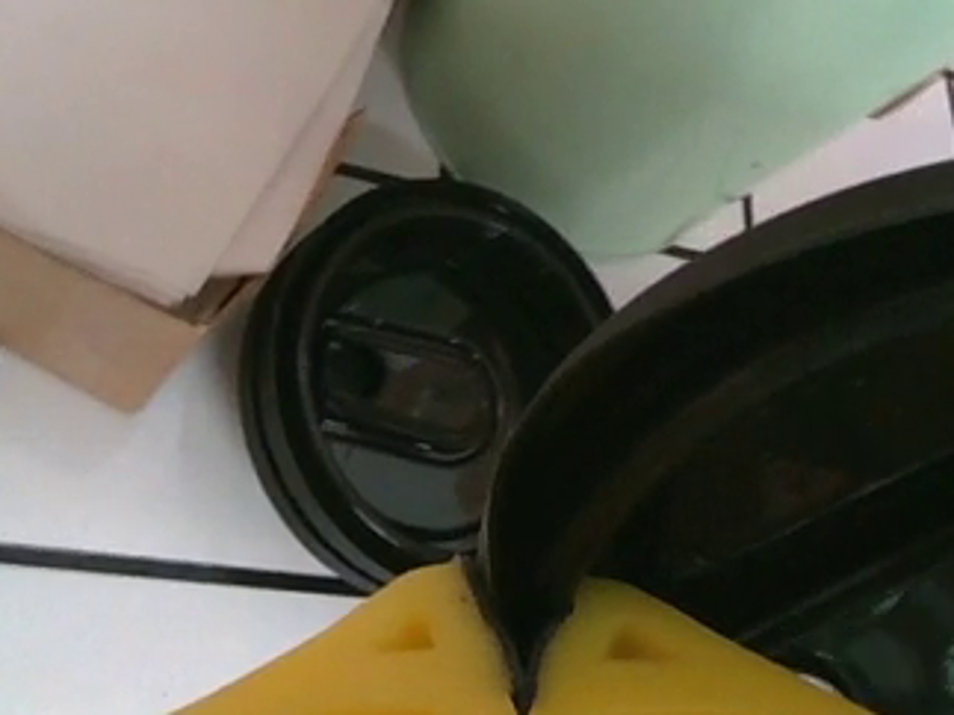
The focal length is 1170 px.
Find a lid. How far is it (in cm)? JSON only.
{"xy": [417, 317], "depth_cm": 25.8}
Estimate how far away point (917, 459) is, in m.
0.103
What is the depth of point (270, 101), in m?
0.235
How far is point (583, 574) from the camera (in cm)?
8.4
